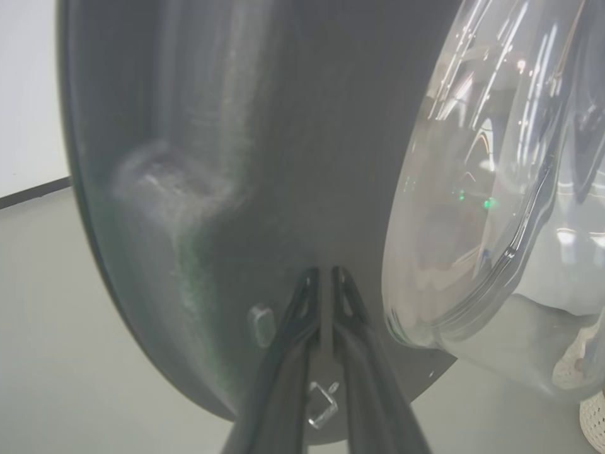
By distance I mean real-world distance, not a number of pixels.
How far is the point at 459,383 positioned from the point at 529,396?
10.8cm

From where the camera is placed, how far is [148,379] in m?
0.614

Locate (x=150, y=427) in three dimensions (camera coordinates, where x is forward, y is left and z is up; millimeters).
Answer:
(569, 263, -347)

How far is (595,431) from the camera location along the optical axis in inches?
15.13

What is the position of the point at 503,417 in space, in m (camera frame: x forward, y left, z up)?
(0.466, -0.317, -0.302)

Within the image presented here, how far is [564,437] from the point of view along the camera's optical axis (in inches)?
16.73

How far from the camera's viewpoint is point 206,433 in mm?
542

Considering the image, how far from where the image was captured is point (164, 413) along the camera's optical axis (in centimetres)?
57.7

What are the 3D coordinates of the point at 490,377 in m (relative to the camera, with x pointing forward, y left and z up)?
(0.505, -0.318, -0.256)

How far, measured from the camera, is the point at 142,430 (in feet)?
1.844

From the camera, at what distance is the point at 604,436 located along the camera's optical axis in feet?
1.205

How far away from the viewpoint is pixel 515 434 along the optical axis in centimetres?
44.6

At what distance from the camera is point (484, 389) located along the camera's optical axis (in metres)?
0.498
